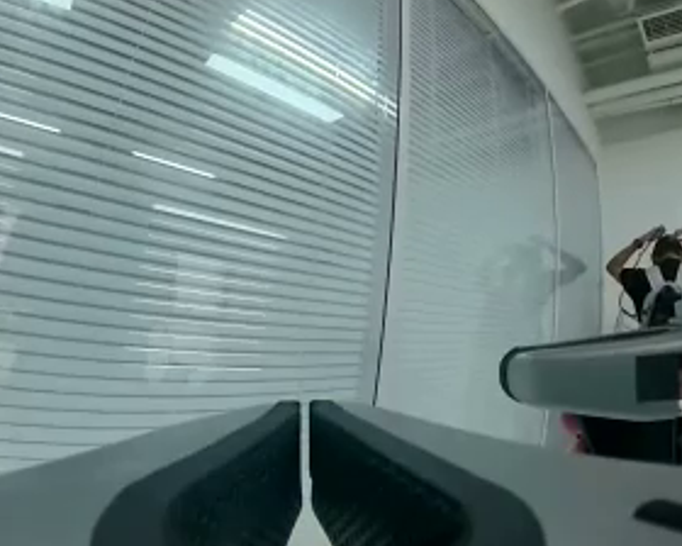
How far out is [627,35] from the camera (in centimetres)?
204.5

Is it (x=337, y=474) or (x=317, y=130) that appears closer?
(x=337, y=474)

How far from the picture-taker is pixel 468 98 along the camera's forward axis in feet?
3.359

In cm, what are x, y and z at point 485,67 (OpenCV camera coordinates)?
(52.6, -71.3, 114.4)

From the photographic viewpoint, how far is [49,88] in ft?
1.114

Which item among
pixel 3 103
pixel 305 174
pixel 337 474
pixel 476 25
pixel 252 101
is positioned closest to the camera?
pixel 337 474

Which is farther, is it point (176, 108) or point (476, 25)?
point (476, 25)

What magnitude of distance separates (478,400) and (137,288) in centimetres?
94.4

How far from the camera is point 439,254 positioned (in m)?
0.869

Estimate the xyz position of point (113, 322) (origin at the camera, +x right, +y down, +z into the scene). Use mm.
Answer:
(-285, 69, 415)

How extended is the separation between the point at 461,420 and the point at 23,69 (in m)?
1.159

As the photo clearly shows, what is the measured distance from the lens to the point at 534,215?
4.403 feet

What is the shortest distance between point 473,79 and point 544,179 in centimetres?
63.8

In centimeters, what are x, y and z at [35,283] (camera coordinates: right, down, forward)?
(-35.5, 2.1, 34.9)

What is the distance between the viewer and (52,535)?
0.044 m

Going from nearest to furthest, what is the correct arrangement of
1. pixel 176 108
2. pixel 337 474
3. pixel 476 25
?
pixel 337 474, pixel 176 108, pixel 476 25

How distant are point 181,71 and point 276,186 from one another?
230 millimetres

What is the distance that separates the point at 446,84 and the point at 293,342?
2.685ft

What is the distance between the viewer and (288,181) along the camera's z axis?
1.928ft

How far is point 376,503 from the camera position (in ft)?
0.269

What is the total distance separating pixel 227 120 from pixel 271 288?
27.1 cm

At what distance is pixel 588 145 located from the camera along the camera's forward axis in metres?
2.204

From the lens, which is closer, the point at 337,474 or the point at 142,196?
the point at 337,474
